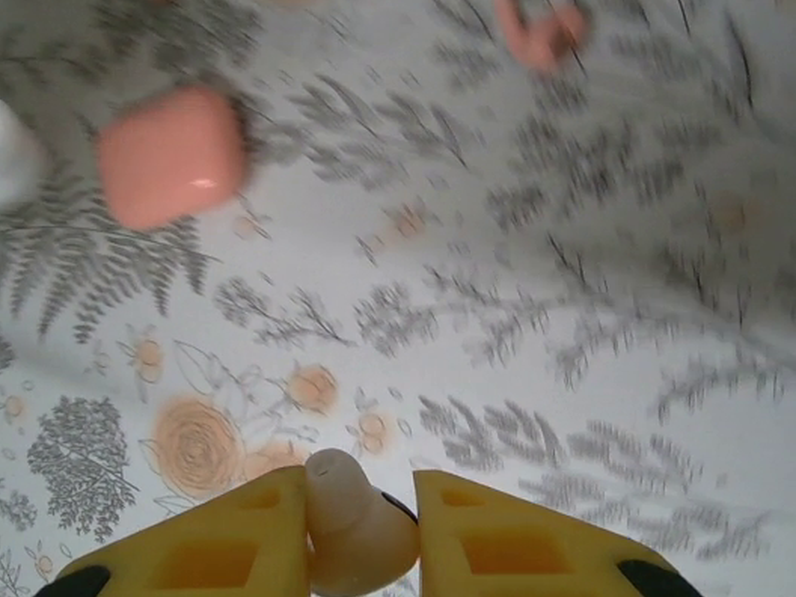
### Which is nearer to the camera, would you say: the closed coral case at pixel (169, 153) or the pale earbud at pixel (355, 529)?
The pale earbud.

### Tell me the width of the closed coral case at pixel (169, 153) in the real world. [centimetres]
Approx. 5.7 cm.

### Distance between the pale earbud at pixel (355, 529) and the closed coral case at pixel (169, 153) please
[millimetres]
Approx. 166 mm.

